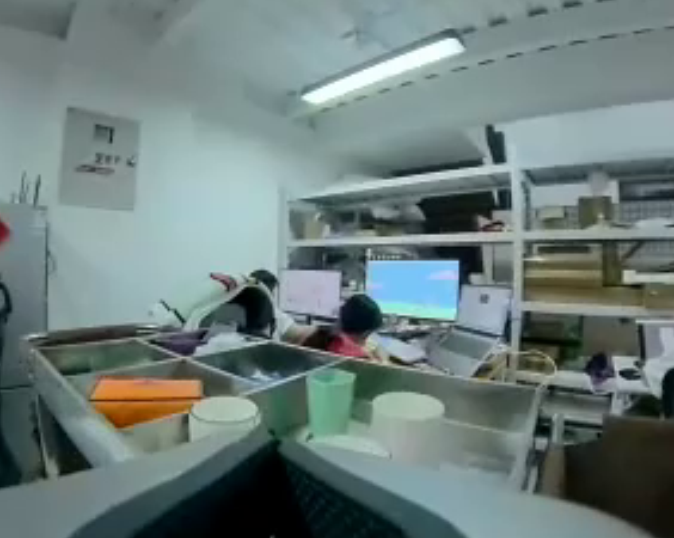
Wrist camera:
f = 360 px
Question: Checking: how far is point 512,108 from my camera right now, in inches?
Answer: 101.0 inches

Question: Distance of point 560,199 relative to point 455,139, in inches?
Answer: 62.9 inches

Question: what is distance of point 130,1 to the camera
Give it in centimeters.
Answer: 166.9 centimeters

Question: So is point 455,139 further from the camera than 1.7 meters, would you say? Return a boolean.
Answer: true

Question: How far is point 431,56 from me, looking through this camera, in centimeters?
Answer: 190.5 centimeters

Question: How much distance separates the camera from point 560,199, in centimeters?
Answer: 390.1 centimeters

